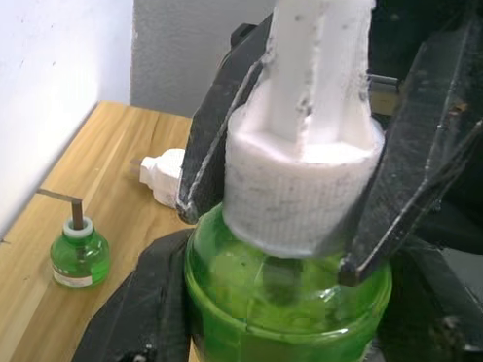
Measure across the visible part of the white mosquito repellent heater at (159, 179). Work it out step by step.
Physical span ~ 5.1 cm
Edges: (156, 200), (163, 153)
Span in the image = sqrt((163 - 156)**2 + (200 - 153)**2) = 48 px
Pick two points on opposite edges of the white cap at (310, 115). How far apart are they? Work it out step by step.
Physical span ~ 2.1 cm
Edges: (234, 112), (372, 118)
Span in the image = sqrt((372 - 234)**2 + (118 - 112)**2) = 138 px
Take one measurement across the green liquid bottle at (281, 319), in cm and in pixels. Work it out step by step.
Physical span ~ 3.5 cm
Edges: (186, 286), (367, 349)
Span in the image = sqrt((367 - 186)**2 + (349 - 286)**2) = 192 px
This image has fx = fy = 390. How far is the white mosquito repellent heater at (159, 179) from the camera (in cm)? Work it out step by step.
Depth = focal length * physical span / span in the image = 390 * 5.1 / 48 = 41.4 cm
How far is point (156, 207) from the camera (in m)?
0.402
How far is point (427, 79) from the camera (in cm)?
7.1
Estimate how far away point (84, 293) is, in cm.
31.1
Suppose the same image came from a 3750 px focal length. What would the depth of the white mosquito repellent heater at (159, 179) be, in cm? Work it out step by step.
Depth = focal length * physical span / span in the image = 3750 * 5.1 / 48 = 398.4 cm
